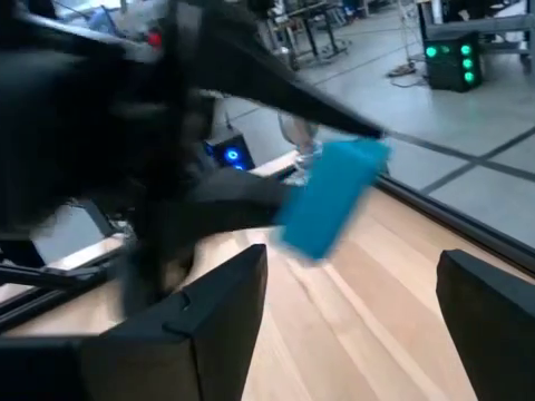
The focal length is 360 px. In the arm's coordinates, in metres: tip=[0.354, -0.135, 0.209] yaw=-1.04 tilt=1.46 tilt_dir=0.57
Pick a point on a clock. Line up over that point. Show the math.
Clock: at (333, 195)
Spot straight below the gripper: (355, 259)
Error right in the picture ≈ 0.000 m
Error up in the picture ≈ 0.001 m
Picture right, in the arm's axes = (cos(yaw), sin(yaw)) = (cos(-1.04), sin(-1.04)) = (0.506, -0.862)
Picture up, in the arm's axes = (-sin(yaw), cos(yaw)) = (0.862, 0.506)
Move = error right × picture right + error up × picture up = 0.000 × (0.506, -0.862) + 0.001 × (0.862, 0.506) = (0.001, 0.001) m
Goal = tip + move = (0.354, -0.135) + (0.001, 0.001) = (0.355, -0.134) m
Distance to move = √(0.001² + 0.001²) = 0.001 m
Lined up to begin with (within 0.02 m)? 0.001 < 0.02, so yes
